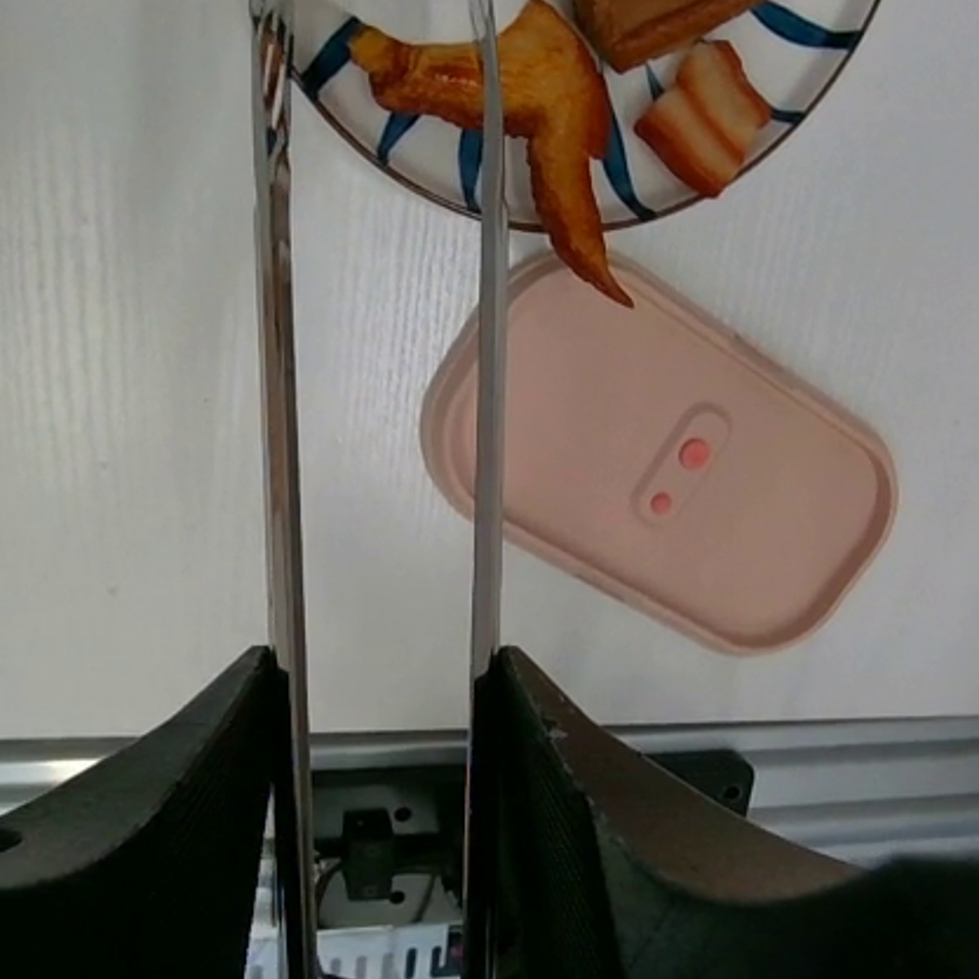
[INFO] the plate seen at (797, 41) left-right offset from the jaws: Right: 0.127 m.
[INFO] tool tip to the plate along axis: 0.219 m.
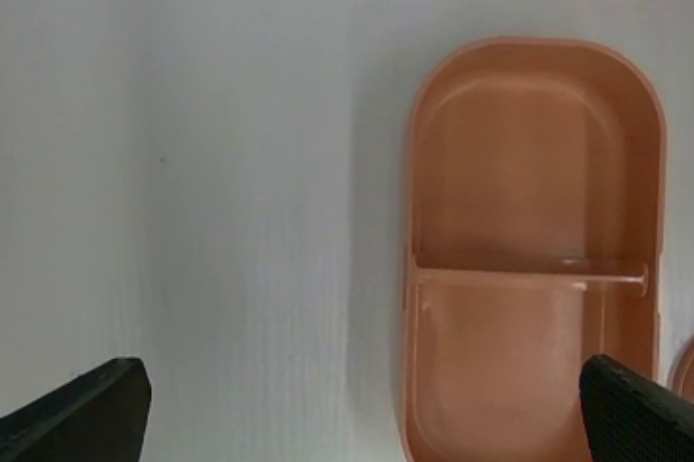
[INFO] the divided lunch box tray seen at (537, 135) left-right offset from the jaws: Right: 0.078 m.
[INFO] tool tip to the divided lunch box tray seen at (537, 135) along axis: 0.180 m.
